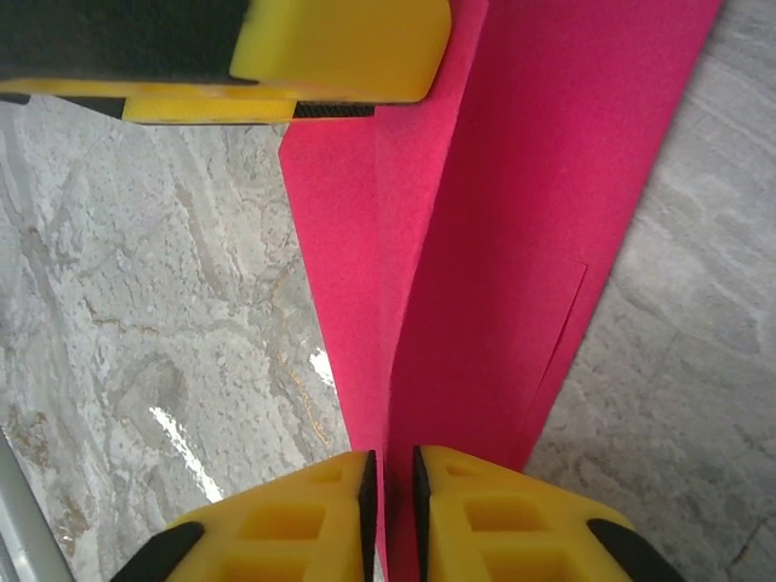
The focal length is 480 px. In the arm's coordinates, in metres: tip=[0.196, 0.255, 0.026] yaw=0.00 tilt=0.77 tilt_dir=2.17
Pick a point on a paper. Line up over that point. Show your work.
Paper: at (462, 217)
Going straight down, the gripper lands at: (395, 470)
Error right in the image ≈ 0.019 m
Error up in the image ≈ 0.046 m
Image right, in the arm's axes = (cos(yaw), sin(yaw)) = (cos(0.00), sin(0.00)) = (1.000, 0.000)
Image up, in the arm's axes = (-sin(yaw), cos(yaw)) = (0.000, 1.000)
Move = error right * image right + error up * image up = 0.019 * (1.000, 0.000) + 0.046 * (0.000, 1.000) = (0.019, 0.046) m
New position = tip + move = (0.196, 0.255) + (0.019, 0.046) = (0.215, 0.301) m
Length of the move = sqrt(0.019^2 + 0.046^2) = 0.050 m
Lined up before moving (within 0.02 m)? 0.050 >= 0.02, so no
